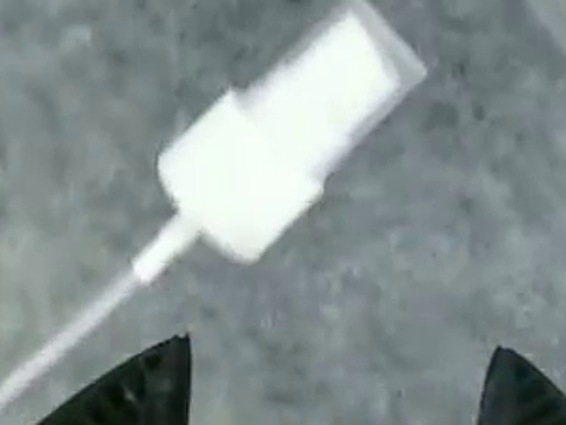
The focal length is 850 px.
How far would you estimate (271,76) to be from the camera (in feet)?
0.47

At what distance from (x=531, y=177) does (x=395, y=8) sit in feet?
0.13

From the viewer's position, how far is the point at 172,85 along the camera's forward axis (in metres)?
0.15

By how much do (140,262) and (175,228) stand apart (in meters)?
0.01

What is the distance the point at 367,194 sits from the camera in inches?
6.01

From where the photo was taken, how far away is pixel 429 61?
14.3 cm

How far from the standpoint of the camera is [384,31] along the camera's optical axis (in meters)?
0.14

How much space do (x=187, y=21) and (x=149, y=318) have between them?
5.8 cm

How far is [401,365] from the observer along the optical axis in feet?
0.54

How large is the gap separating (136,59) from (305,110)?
0.101 ft

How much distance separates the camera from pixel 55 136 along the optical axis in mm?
151

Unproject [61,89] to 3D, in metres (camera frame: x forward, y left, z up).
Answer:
(0.148, 0.039, 0.021)

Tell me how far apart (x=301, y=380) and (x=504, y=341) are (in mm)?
40

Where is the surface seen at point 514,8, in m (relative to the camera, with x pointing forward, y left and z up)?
(0.140, -0.038, 0.033)

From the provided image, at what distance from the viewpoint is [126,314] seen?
0.16 m

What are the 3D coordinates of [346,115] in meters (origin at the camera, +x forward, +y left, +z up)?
(0.141, -0.011, 0.016)

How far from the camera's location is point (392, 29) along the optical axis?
14.1cm
